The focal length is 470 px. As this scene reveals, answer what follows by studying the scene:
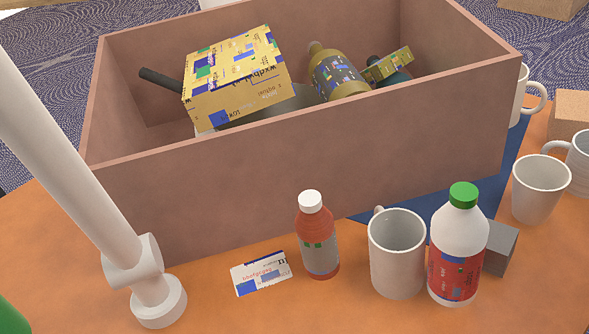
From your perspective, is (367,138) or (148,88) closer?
(367,138)

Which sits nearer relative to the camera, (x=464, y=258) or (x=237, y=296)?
(x=464, y=258)

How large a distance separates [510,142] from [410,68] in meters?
0.281

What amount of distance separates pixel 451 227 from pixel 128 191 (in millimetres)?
407

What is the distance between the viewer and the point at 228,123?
84.6 cm

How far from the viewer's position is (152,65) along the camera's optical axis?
0.927 meters

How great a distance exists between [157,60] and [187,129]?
0.500 feet

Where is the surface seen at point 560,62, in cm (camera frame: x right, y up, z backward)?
(144.1, 56.3, -254.4)

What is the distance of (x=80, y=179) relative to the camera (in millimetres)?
455

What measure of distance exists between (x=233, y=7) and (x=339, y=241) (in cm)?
48.5

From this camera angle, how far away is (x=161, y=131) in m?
0.999

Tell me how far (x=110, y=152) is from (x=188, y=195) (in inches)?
6.44

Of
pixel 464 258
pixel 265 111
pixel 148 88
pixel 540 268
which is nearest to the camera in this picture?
pixel 464 258

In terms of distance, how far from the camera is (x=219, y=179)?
64.1cm

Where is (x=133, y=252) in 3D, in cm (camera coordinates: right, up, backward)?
(-19.5, -10.4, -56.7)

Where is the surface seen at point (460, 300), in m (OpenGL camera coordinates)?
(0.213, -0.171, -0.603)

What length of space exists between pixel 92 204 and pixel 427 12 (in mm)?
660

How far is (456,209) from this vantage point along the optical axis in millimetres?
520

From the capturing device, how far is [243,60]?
0.759 m

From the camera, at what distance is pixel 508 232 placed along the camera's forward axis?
626 mm

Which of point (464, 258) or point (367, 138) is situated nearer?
point (464, 258)

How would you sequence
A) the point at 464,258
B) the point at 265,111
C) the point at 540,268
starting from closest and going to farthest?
the point at 464,258 < the point at 540,268 < the point at 265,111

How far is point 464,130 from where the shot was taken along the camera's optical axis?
68.8 centimetres
